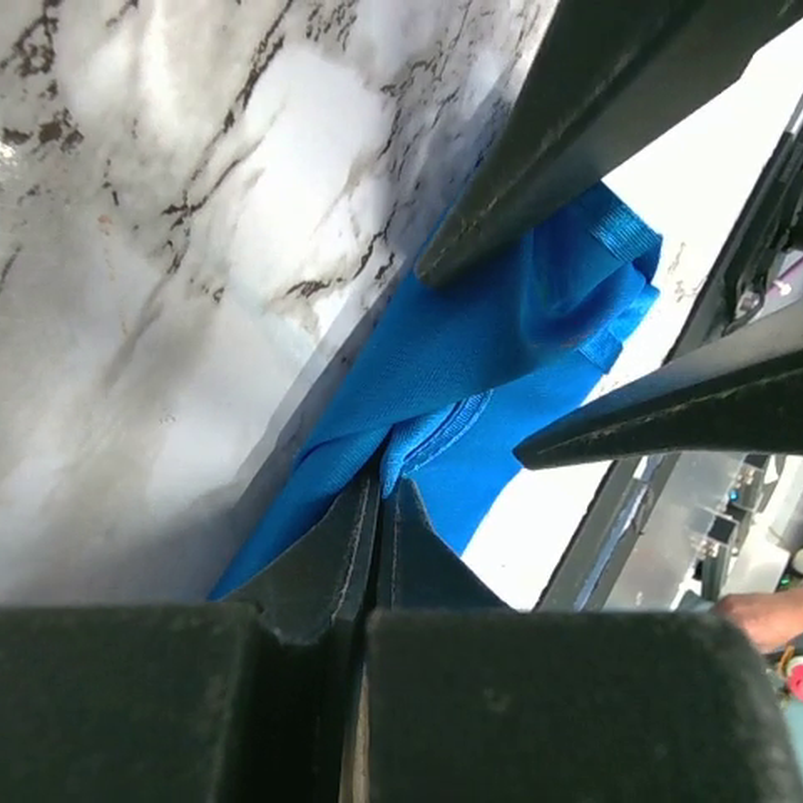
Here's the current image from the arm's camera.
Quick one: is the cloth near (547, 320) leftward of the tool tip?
No.
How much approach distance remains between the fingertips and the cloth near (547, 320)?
2.8 centimeters.
